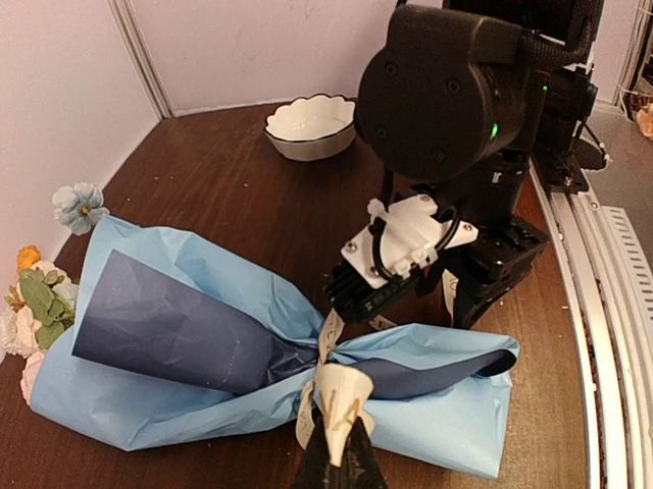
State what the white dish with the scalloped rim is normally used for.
Holding or serving food

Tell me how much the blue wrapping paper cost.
Can't tell from the photo

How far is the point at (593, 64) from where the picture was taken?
Approximately 28.5 cm.

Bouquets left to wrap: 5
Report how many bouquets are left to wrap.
5 bouquets

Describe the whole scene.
A bunch of flowers wrapped in light and dark blue paper lies on a dark brown wooden surface, tied around the middle. A black robot arm with a white bracket reaches in from the upper right, and a white dish with a dark, wavy rim sits near the back. Pale walls stand behind, and metal rails run along the right side.

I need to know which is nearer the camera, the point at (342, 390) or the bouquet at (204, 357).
The point at (342, 390).

